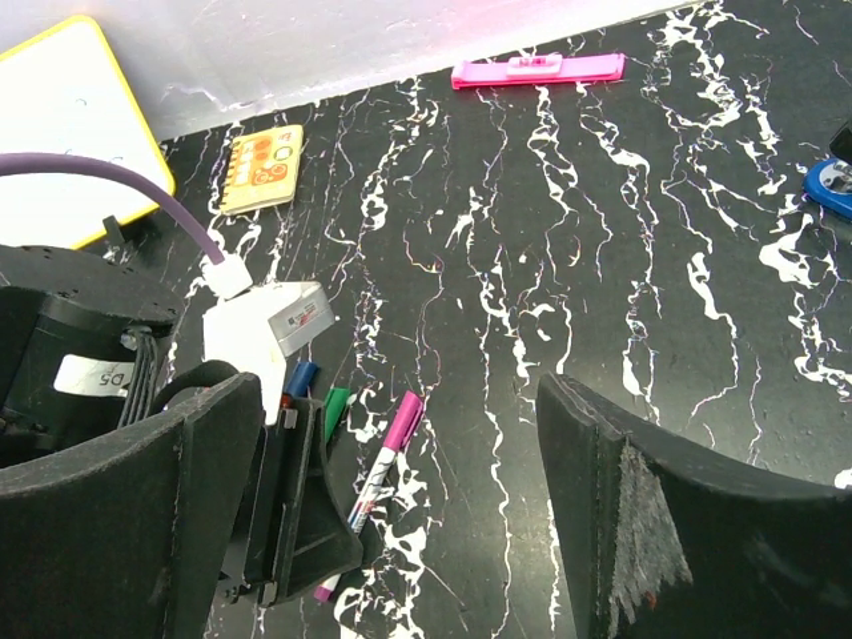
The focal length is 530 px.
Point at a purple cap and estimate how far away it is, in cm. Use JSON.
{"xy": [409, 413], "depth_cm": 35.7}
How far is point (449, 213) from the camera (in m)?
0.444
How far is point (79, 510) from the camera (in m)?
0.067
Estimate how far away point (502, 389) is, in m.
0.356
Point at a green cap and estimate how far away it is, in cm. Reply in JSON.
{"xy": [338, 396], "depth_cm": 37.9}
